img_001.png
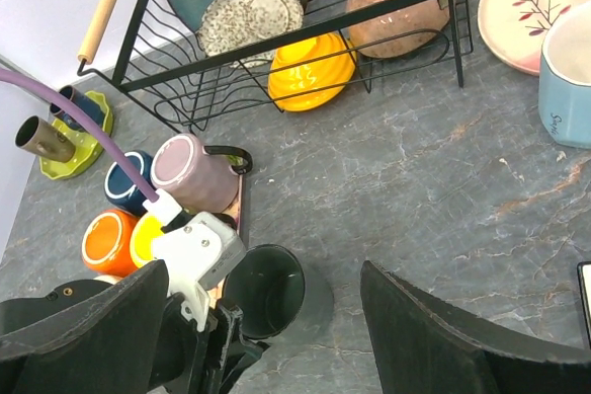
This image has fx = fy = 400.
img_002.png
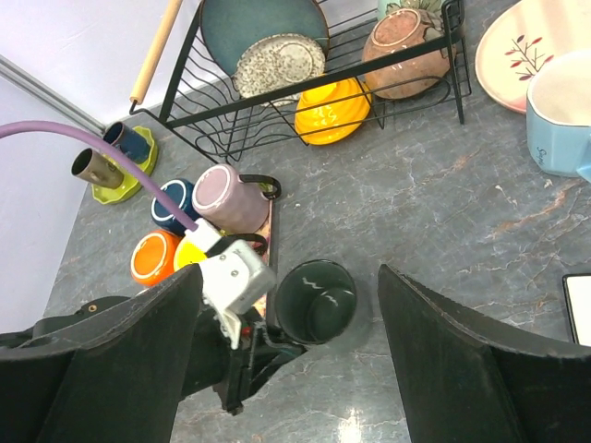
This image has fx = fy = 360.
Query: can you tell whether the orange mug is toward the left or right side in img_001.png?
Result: left
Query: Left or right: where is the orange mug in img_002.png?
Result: left
